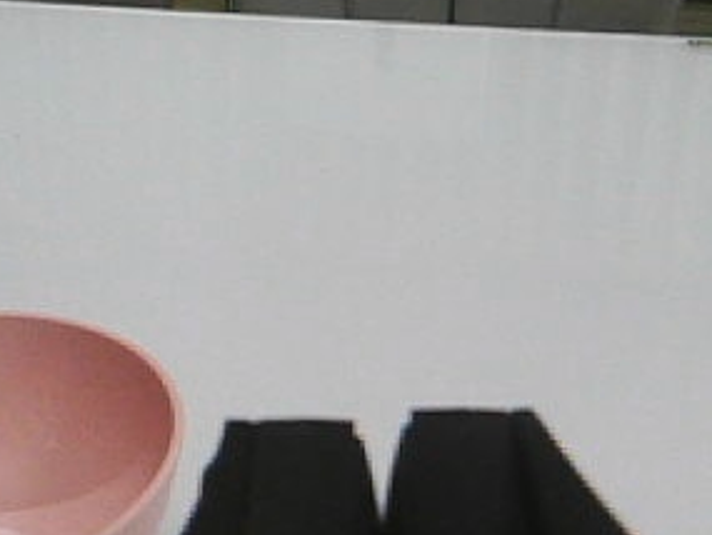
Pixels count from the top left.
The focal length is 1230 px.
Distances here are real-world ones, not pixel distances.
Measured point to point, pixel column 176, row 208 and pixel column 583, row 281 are 20.2 centimetres apart.
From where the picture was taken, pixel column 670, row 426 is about 46.2 centimetres away.
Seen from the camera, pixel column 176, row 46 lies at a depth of 84.1 centimetres.
